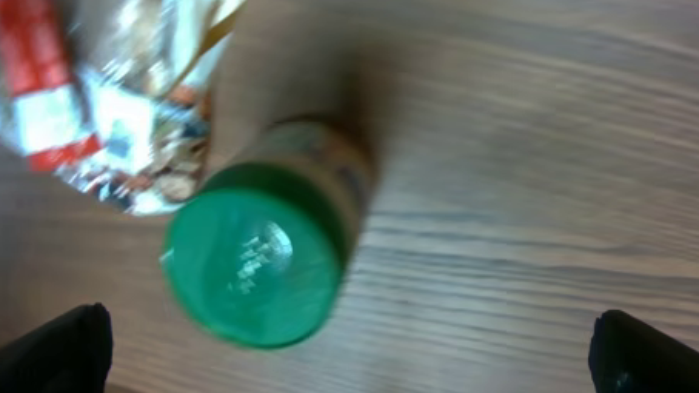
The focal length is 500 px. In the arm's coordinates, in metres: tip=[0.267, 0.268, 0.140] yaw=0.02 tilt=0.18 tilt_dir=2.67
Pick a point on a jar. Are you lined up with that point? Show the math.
Jar: pixel (264, 230)
Where the gripper would land: (408, 119)
Error right in the image: about -0.041 m
Error up in the image: about -0.016 m
Image right, in the arm's axes = (cos(yaw), sin(yaw)) = (cos(0.02), sin(0.02)) = (1.000, 0.020)
Image up, in the arm's axes = (-sin(yaw), cos(yaw)) = (-0.020, 1.000)
Move = error right * image right + error up * image up = -0.041 * (1.000, 0.020) + (-0.016) * (-0.020, 1.000) = (-0.041, -0.017) m
Target = tip + move = (0.267, 0.268) + (-0.041, -0.017) = (0.226, 0.251) m
Distance to move = sqrt((-0.041)^2 + (-0.017)^2) = 0.044 m
Lined up (within 0.02 m)? 0.044 >= 0.02, so no
